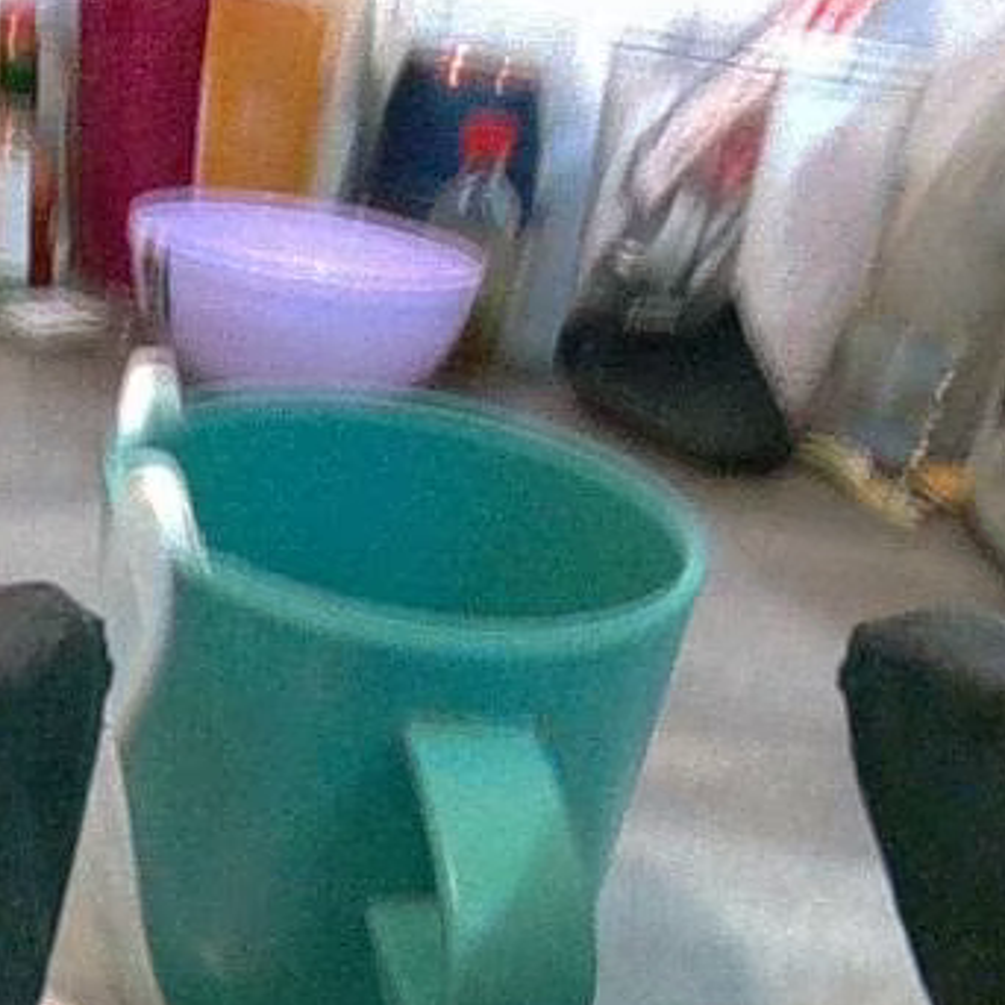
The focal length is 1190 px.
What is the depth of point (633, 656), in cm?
14.0
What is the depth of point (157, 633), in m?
0.135
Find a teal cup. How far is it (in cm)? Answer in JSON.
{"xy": [415, 789], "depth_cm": 13.2}
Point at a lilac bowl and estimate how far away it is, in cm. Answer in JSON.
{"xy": [304, 292], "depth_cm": 41.1}
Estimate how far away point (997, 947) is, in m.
0.079
